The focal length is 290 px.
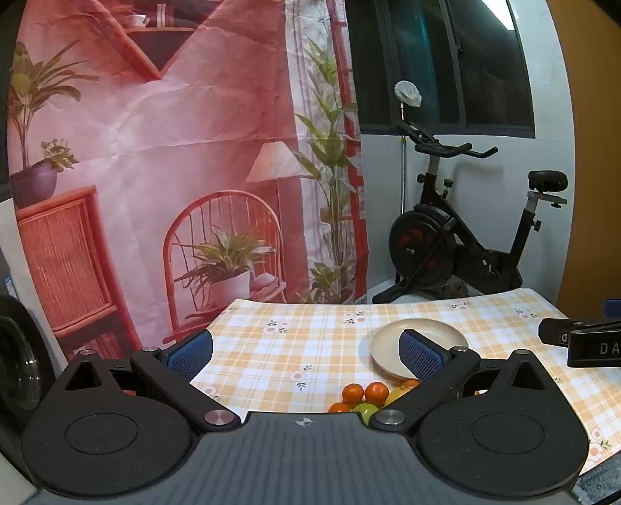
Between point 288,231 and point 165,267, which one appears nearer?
point 165,267

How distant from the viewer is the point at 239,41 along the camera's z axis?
26.55 inches

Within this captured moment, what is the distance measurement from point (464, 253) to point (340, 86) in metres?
1.025

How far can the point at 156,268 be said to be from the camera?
2.201ft

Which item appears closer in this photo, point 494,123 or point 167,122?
point 167,122

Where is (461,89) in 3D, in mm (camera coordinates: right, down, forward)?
(992, -1095, 1391)

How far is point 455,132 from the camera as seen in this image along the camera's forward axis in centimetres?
152.6

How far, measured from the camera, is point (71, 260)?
0.494 metres

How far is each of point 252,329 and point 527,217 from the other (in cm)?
123.4

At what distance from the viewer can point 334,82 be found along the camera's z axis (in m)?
0.994

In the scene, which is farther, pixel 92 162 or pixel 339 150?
pixel 339 150

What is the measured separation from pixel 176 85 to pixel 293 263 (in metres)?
0.696

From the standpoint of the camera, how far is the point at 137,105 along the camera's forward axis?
0.536 m

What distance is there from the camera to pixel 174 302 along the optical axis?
28.60 inches

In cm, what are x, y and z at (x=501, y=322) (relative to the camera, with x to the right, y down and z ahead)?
(46.5, 13.9, 56.0)

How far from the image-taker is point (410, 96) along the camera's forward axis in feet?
5.230

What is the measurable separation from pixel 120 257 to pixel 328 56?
1033 millimetres
